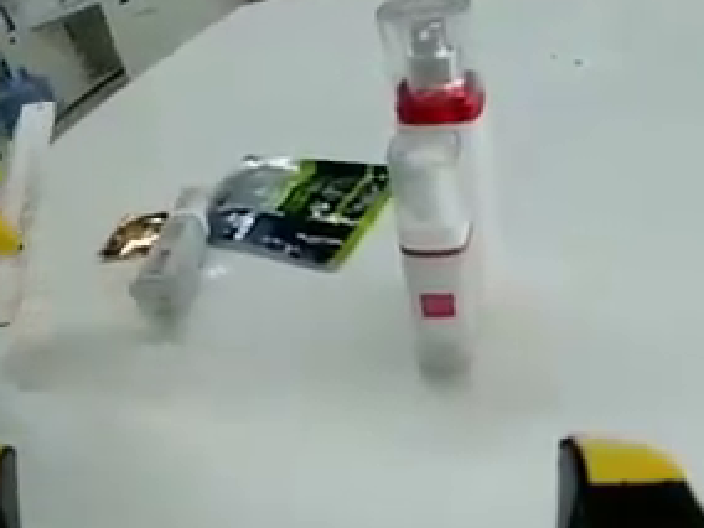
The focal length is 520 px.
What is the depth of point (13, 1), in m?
3.310
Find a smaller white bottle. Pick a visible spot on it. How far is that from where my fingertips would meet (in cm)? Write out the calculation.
Where the fingertips would meet: pixel (328, 430), depth ≈ 12.8 cm
Smaller white bottle: pixel (430, 189), depth ≈ 19.1 cm
Ahead = object depth - fingertip depth = 19.1 - 12.8 = 6.3 cm
Right of the fingertips ≈ 4.3 cm
Down from the fingertips ≈ -6.6 cm
Distance = sqrt(ahead^2 + right^2 + down^2) = sqrt(6.3^2 + 4.3^2 + (-6.6)^2) = 10.1 cm
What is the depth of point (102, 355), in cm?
32.2
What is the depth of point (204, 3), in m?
2.662
